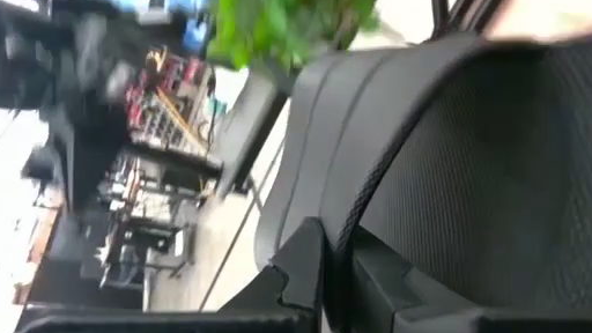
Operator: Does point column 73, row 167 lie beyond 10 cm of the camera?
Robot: yes
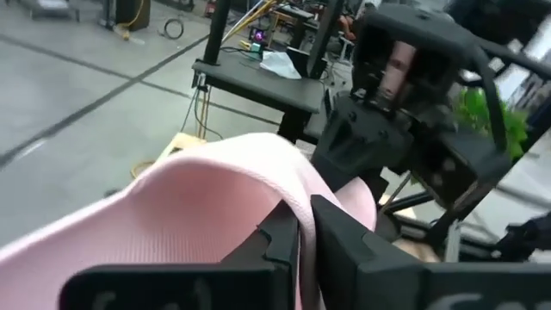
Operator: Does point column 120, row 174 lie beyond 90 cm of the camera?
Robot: yes
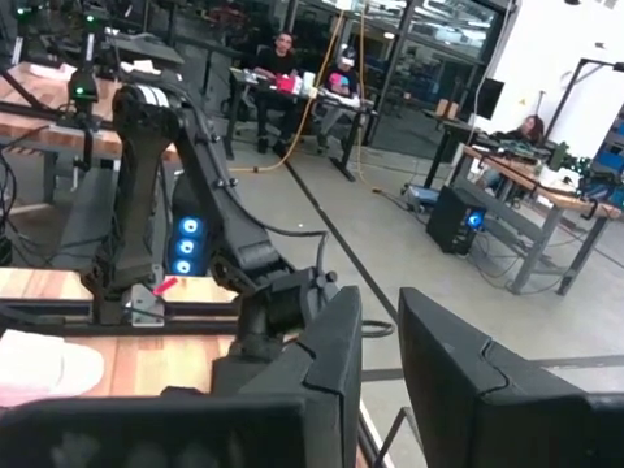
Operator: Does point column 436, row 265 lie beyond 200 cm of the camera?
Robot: yes
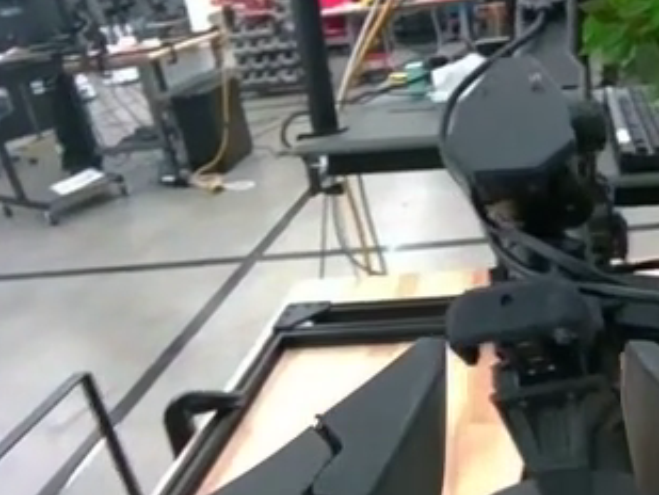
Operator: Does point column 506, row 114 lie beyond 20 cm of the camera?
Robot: yes
